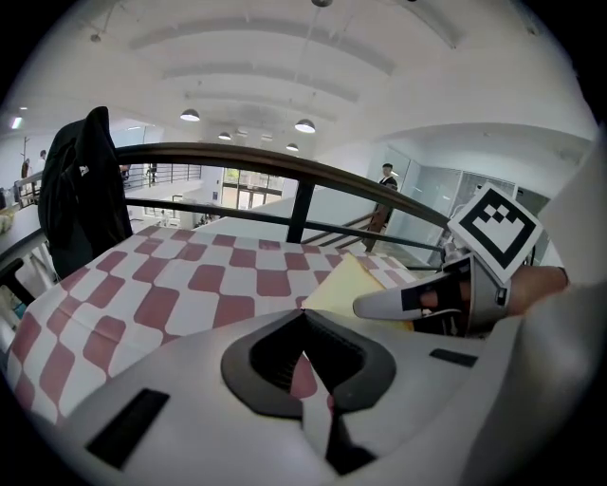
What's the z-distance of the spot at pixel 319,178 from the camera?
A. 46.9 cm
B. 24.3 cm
A
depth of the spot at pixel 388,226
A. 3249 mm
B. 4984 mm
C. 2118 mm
A
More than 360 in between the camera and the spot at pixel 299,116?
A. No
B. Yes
A
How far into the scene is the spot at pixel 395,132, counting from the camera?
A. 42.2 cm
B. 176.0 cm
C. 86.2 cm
B
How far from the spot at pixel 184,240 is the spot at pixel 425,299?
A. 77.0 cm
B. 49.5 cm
B
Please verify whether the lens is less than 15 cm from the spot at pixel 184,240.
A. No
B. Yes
A
